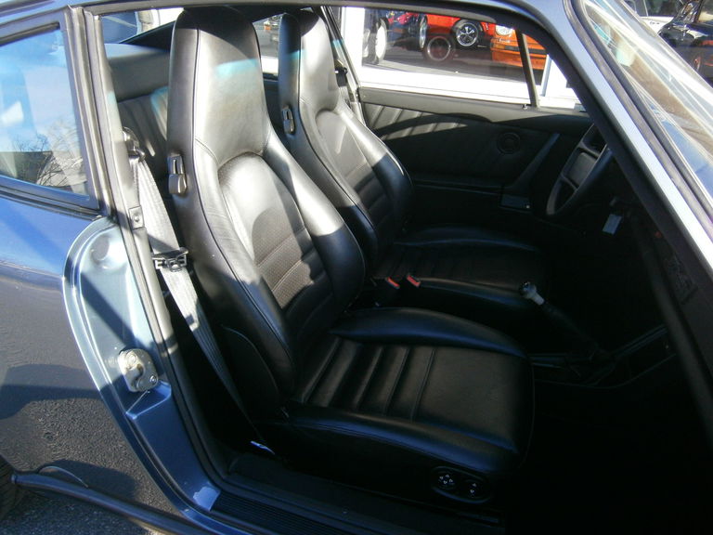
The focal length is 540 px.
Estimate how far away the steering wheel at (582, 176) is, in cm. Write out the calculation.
Edge pixels: (603, 138), (549, 216)
Real size ≈ 31.2 cm
Size in pixels = sqrt((603 - 549)^2 + (216 - 138)^2) = 95 px
Distance = focal length * real size / size in pixels = 540 * 31.2 / 95 = 177.3 cm
